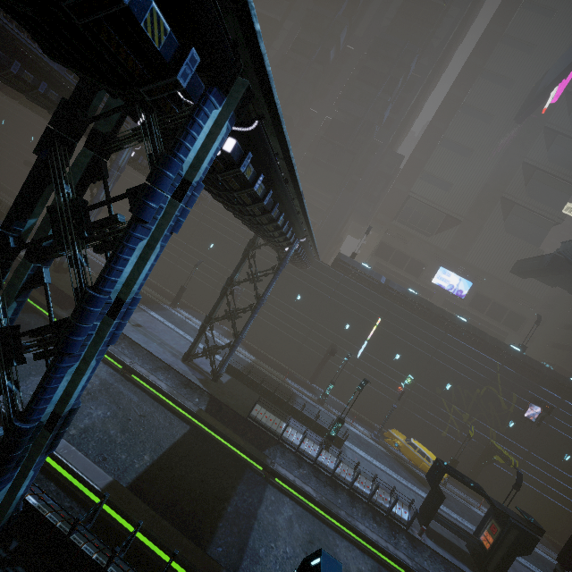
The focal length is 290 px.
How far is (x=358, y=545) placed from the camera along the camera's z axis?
46.8 ft

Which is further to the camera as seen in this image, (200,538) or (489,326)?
(489,326)

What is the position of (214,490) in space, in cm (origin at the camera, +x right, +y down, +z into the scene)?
(-319, 915, 1282)

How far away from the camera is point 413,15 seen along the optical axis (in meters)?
45.8

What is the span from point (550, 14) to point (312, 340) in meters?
61.6

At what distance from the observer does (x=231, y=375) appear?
71.9ft

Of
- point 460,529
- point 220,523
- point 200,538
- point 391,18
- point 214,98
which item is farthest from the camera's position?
point 391,18

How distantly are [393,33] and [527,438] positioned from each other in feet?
193

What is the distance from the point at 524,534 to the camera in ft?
51.4

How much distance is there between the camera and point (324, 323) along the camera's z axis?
104ft

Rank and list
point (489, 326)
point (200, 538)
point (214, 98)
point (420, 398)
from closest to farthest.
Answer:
point (214, 98), point (200, 538), point (420, 398), point (489, 326)

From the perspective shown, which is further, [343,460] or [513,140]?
[513,140]

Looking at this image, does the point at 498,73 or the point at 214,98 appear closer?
the point at 214,98

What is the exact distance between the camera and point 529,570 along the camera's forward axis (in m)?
19.1

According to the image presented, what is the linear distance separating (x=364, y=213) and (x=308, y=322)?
26.3 meters

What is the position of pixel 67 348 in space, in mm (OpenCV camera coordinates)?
(-4241, 1206, 5551)

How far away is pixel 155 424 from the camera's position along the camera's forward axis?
14.6 meters

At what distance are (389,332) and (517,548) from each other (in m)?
17.5

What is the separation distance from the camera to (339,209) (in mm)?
46719

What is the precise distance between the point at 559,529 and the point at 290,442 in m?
30.8

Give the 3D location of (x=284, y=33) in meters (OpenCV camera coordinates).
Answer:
(-0.23, -44.09, 49.94)

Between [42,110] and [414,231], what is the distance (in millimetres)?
48327

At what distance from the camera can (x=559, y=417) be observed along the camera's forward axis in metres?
27.6
